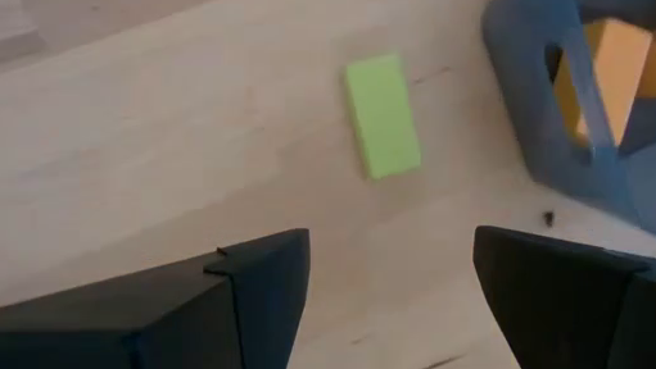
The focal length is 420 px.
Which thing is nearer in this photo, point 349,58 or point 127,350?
point 127,350

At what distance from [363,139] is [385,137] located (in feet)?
0.038

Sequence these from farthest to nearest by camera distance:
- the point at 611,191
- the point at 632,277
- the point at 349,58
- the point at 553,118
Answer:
1. the point at 349,58
2. the point at 553,118
3. the point at 611,191
4. the point at 632,277

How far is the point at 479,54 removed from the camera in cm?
23.1

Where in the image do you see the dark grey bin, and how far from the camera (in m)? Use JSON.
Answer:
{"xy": [539, 135], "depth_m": 0.215}

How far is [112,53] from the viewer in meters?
0.201

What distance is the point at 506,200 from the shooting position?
0.249m

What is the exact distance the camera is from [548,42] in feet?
0.581

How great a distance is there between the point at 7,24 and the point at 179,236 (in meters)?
0.123

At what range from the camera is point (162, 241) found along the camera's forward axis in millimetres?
220

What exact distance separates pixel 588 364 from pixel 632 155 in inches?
9.46

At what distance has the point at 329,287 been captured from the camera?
239mm

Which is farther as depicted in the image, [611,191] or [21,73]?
[21,73]

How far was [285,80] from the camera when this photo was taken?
0.216m

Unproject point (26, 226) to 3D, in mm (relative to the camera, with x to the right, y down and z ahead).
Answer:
(-146, 20, 208)

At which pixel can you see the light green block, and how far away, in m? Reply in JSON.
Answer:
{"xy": [383, 115], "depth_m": 0.213}

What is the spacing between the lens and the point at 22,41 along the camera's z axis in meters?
0.195

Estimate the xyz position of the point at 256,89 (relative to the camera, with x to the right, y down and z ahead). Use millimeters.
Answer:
(-37, -49, 214)

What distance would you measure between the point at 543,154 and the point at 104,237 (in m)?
0.233
